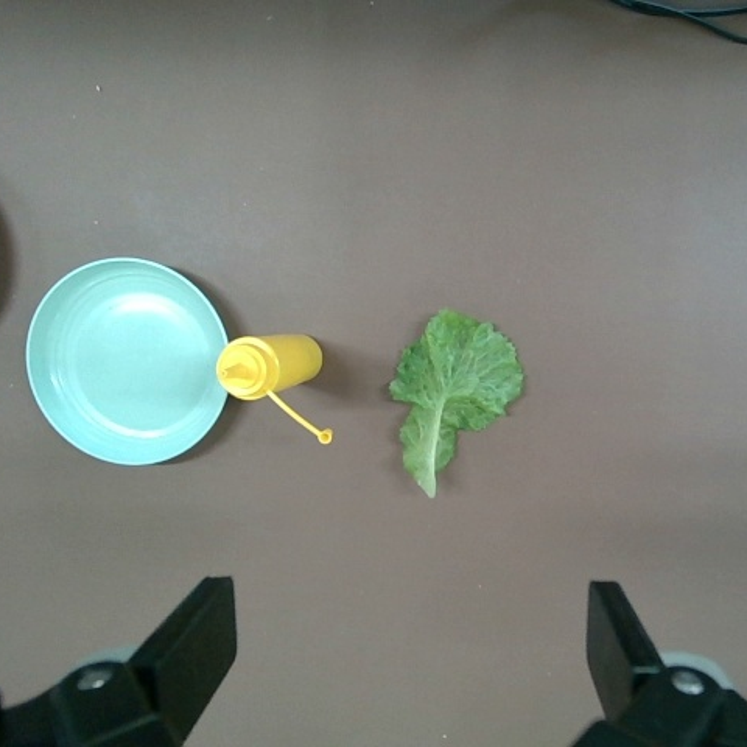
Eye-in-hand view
Input: Facing the camera, which way do I nudge the green lettuce leaf so it gets nearer the yellow squeeze bottle at [274, 366], my left or right?
Output: right
Input: If this photo were flipped horizontally, which side of the yellow squeeze bottle at [274, 366] would the green lettuce leaf appear on, right or left?
Output: left
